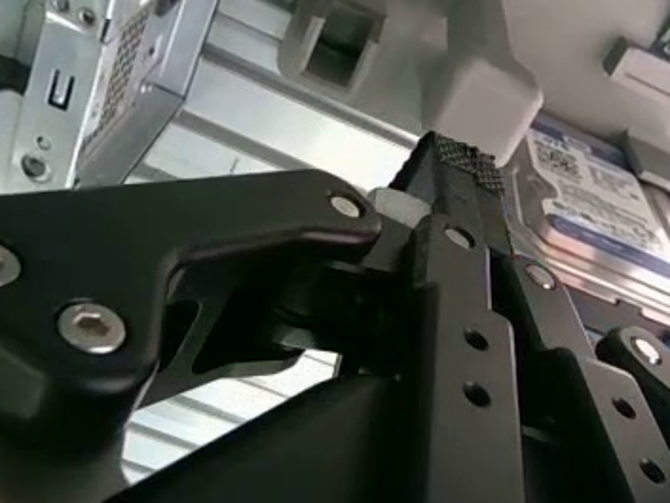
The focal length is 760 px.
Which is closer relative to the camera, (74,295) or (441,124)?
(74,295)

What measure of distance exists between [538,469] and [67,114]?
165 millimetres

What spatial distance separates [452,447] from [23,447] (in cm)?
4.0

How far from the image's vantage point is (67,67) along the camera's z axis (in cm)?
19.9

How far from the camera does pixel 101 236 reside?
86 millimetres

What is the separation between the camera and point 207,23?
14.05 inches

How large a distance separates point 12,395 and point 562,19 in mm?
318

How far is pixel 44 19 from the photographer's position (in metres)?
0.193

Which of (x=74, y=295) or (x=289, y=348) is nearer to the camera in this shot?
(x=74, y=295)

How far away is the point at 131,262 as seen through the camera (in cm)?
8.4

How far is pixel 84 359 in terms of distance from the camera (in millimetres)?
71

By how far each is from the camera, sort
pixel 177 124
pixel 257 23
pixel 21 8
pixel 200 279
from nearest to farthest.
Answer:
1. pixel 200 279
2. pixel 21 8
3. pixel 257 23
4. pixel 177 124

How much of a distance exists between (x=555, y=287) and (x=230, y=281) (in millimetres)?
55

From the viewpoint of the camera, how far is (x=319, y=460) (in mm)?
76

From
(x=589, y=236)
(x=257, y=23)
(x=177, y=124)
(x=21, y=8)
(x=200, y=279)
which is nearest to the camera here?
(x=200, y=279)

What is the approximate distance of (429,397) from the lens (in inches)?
3.13

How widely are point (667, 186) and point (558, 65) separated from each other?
0.249ft

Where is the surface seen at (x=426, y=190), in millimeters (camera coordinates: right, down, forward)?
(18, -12, 147)

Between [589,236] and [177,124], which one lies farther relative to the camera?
[177,124]

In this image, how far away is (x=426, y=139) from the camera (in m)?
0.164

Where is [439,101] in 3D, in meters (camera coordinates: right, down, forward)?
(0.031, -0.045, 0.221)

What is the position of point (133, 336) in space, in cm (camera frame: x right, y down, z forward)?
(-1.9, 0.8, 7.5)

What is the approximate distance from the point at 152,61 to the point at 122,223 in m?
0.277
